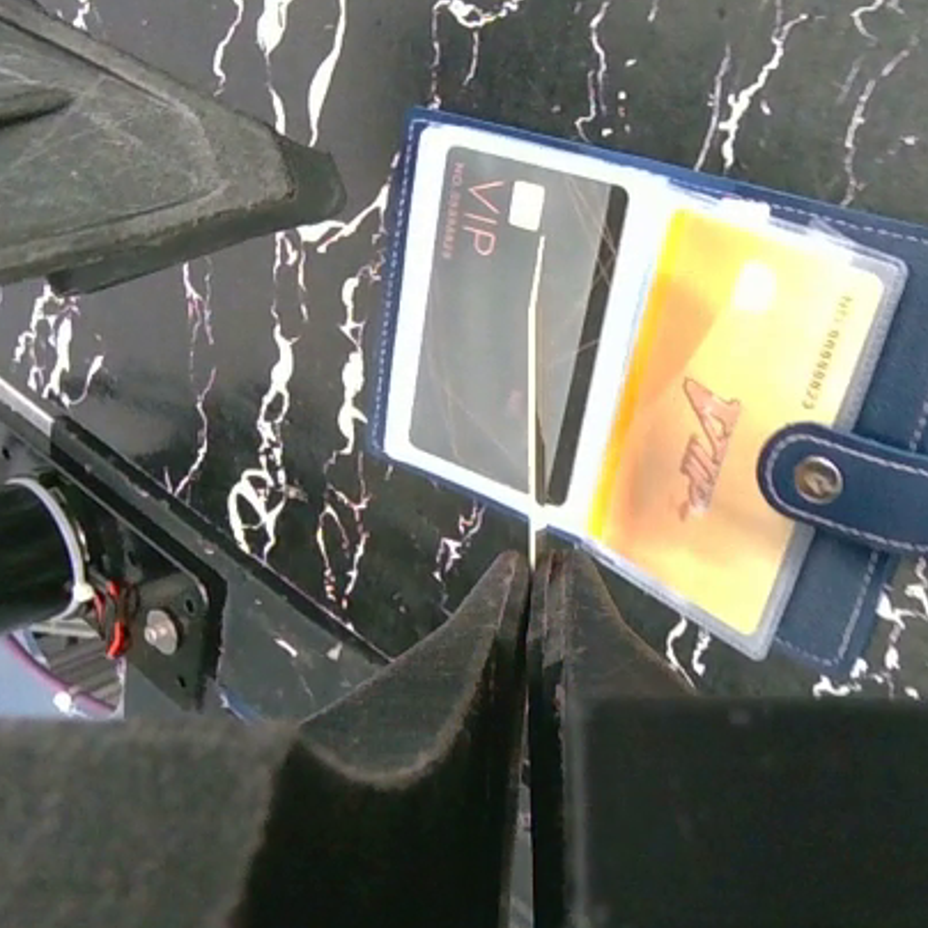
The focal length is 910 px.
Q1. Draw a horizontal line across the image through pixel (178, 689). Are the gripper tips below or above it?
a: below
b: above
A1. b

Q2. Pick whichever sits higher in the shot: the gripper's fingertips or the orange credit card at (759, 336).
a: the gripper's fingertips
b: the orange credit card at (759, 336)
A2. b

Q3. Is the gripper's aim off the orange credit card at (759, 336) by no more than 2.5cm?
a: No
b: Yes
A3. a

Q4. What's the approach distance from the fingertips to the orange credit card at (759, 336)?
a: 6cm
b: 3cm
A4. a

